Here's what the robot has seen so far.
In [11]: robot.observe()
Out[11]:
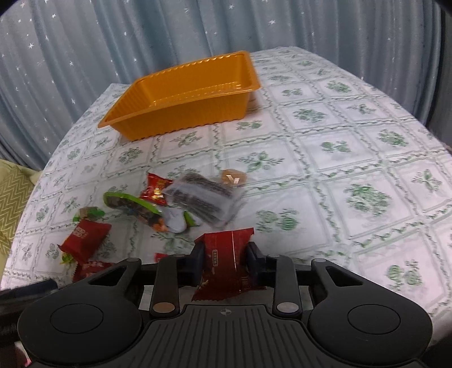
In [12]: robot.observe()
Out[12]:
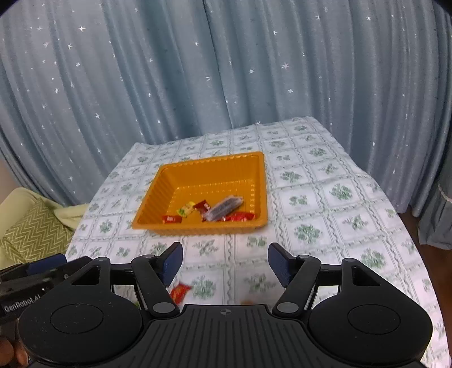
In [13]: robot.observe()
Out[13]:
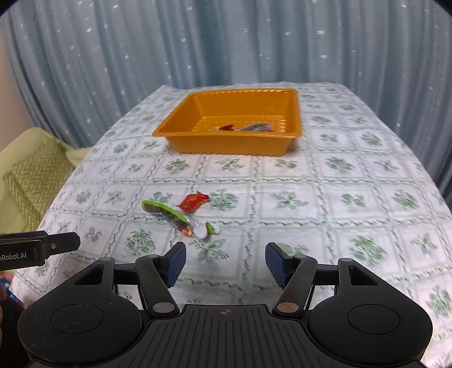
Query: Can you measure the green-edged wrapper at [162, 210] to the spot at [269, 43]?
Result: Approx. 74.7 cm
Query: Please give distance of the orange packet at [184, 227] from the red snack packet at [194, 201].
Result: Approx. 4.8 cm
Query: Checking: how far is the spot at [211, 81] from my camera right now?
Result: Approx. 83.0 cm
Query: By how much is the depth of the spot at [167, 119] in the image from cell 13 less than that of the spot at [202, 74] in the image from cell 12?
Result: 25.6 cm
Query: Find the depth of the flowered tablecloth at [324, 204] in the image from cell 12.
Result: Approx. 41.3 cm
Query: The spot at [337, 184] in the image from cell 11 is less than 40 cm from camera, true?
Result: Yes
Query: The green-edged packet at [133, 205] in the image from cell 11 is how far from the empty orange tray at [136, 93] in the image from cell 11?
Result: Approx. 32.5 cm
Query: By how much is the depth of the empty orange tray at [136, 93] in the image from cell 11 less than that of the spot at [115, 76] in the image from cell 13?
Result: 39.3 cm
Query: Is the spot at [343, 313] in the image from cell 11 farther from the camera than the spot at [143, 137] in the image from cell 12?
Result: No
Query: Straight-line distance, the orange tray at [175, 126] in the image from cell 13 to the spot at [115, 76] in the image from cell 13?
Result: Approx. 69.3 cm
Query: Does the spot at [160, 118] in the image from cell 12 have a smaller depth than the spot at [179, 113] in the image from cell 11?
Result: No
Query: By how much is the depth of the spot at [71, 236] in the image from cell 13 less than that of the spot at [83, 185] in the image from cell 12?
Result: 89.8 cm
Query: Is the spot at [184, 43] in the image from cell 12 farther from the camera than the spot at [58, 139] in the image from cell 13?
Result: No
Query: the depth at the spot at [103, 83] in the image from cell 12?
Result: Approx. 68.9 cm
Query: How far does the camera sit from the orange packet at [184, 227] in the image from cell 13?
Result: Approx. 26.6 cm
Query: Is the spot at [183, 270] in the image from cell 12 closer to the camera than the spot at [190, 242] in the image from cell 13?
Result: No
